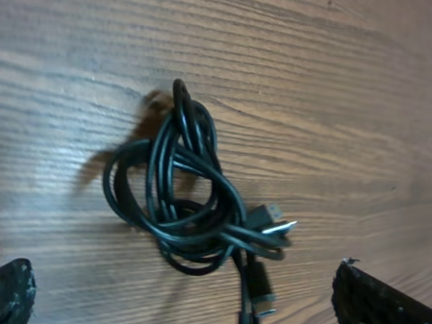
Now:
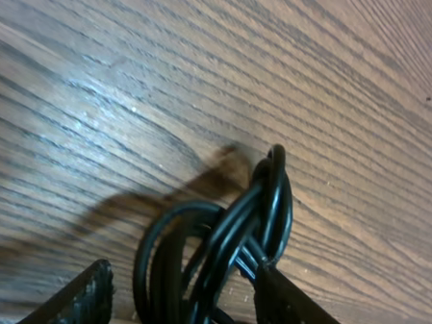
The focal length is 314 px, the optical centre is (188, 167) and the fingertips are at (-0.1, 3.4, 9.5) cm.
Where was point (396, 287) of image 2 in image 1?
[351, 159]
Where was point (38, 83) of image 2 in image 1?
[26, 79]
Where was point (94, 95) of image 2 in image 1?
[64, 77]
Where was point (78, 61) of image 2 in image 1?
[45, 58]
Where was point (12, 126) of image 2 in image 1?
[21, 110]
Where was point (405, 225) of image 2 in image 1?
[342, 109]
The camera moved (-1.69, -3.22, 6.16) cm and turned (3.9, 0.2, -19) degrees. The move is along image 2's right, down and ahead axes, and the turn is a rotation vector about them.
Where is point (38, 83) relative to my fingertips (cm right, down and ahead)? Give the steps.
In image 1: (26, 79)
Lens distortion: small
Without the rotation = (26, 79) rotated by (-3.9, -0.2, 19) degrees = (61, 54)
Disparity in y = 54 - 83 = -29 px
Pixels from centre = 54 - 167 = -113 px
Depth = (focal length · move down - pixels from centre · move ahead) / disparity = (314 · (-3.22) - (-113) · 6.16) / (-29) = (-1011.08 - (-696.08)) / (-29) = -315 / (-29) = 10.9 cm
Right of the camera = (x - centre x) · depth / focal length = (38 - 188) · 10.9 / 314 = -5.2 cm
Down from the camera = (y - centre y) · depth / focal length = (83 - 167) · 10.9 / 314 = -2.9 cm
From the fingertips = (right, down, depth) - fingertips = (-5.2, -2.9, 10.9) - (-0.1, 3.4, 9.5) = (-5.1, -6.3, 1.4) cm
Between the fingers? no
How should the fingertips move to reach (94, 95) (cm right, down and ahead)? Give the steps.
In image 1: (64, 77)
Lens distortion: small, but the point shifts too little to triangulate reliably
Estimated depth ≈ 11.7 cm
Right of the camera = (x - centre x) · depth / focal length = (94 - 188) · 11.7 / 314 = -3.5 cm
Down from the camera = (y - centre y) · depth / focal length = (95 - 167) · 11.7 / 314 = -2.7 cm
From the fingertips = (right, down, depth) - fingertips = (-3.5, -2.7, 11.7) - (-0.1, 3.4, 9.5) = (-3.4, -6.1, 2.2) cm
Between the fingers? no
